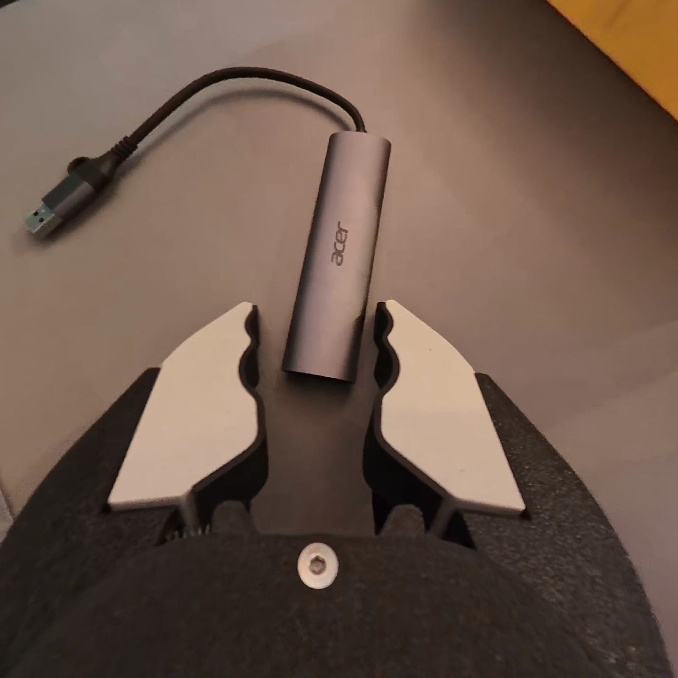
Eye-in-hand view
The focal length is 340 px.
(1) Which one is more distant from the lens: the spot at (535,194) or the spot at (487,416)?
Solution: The spot at (535,194).
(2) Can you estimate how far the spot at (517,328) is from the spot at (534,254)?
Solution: ~3.7 centimeters.
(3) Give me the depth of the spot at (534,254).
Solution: ~15.9 centimeters.
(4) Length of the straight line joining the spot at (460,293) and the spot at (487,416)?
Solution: ~8.3 centimeters.
